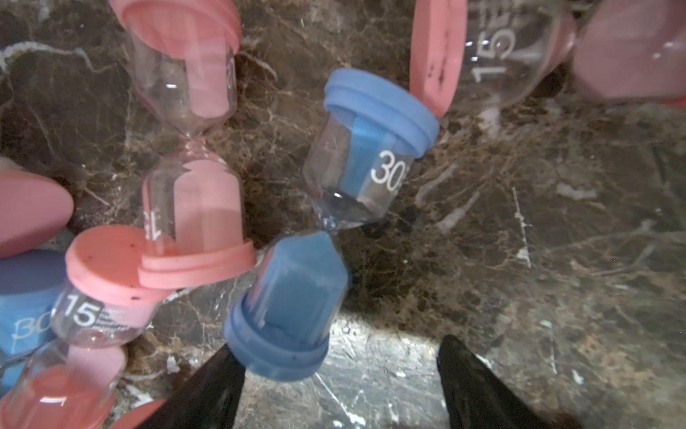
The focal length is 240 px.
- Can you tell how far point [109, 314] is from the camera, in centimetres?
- Approximately 10 centimetres.
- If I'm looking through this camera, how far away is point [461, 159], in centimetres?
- 11 centimetres from the camera.
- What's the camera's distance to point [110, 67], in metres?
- Depth: 0.13 metres.
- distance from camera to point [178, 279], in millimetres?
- Looks like 85 millimetres.
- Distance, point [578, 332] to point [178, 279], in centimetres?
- Roughly 17 centimetres.
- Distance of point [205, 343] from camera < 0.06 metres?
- no
